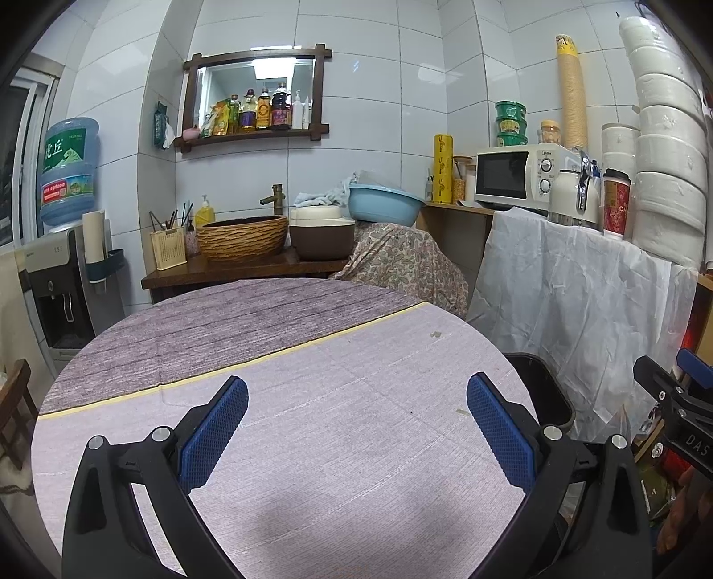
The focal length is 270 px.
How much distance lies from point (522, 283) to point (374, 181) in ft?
2.230

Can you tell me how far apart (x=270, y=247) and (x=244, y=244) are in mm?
105

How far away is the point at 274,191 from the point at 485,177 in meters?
0.933

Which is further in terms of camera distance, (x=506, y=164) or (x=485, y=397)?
(x=506, y=164)

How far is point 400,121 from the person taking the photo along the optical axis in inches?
48.69

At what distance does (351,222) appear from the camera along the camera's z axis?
92.4cm

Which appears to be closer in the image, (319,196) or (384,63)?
(319,196)

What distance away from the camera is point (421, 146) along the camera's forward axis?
1.314 m

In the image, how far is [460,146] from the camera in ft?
4.040

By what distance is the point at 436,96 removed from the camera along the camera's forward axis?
1.215 m

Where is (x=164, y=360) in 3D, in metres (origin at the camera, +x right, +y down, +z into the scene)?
(-0.307, 0.097, 0.348)

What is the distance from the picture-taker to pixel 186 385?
0.997 feet

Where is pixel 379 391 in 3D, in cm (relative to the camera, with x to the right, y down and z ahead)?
(2.7, 11.5, 32.6)

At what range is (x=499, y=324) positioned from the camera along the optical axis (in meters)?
0.818

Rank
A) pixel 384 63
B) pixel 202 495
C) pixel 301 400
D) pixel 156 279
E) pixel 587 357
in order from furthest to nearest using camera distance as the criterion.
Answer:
pixel 384 63 > pixel 156 279 > pixel 587 357 > pixel 301 400 > pixel 202 495

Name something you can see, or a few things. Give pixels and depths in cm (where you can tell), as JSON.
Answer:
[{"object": "woven basin", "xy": [243, 236], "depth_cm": 87.4}, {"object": "pale tablecloth", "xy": [334, 423], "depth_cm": 27.4}, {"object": "water dispenser", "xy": [58, 276]}]

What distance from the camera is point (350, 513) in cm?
17.4

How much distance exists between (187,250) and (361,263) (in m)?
0.771
